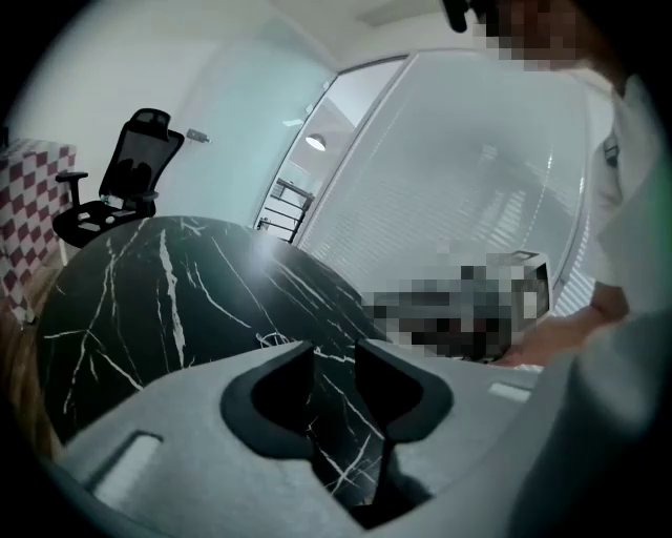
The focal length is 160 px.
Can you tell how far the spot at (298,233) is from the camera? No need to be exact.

988 millimetres

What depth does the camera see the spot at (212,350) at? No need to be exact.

174 millimetres

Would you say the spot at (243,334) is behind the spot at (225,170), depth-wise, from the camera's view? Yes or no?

no

